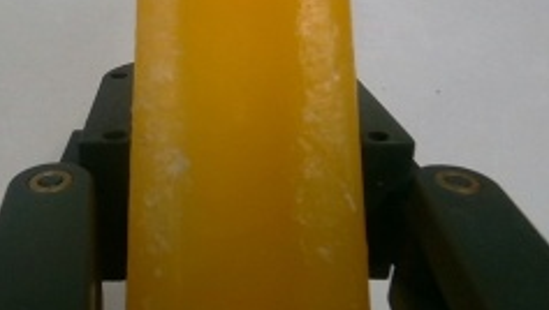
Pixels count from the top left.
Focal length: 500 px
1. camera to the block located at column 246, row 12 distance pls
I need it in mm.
The depth of the block located at column 246, row 12 is 75 millimetres.
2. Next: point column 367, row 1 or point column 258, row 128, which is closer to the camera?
Between point column 258, row 128 and point column 367, row 1, the nearer to the camera turns out to be point column 258, row 128.
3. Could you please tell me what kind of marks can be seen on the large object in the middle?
Whitish, patchy scuff-like marks
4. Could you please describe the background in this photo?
The background is a plain, pale grey-white surface.
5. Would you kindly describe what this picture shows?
A long yellow-orange object with whitish patches is seen close up in front of a dark gripper, against a pale background.
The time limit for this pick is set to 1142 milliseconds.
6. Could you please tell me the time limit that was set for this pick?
The time limit is 1142 milliseconds.
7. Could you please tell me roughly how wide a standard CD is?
A standard CD is about 12 centimetres across.
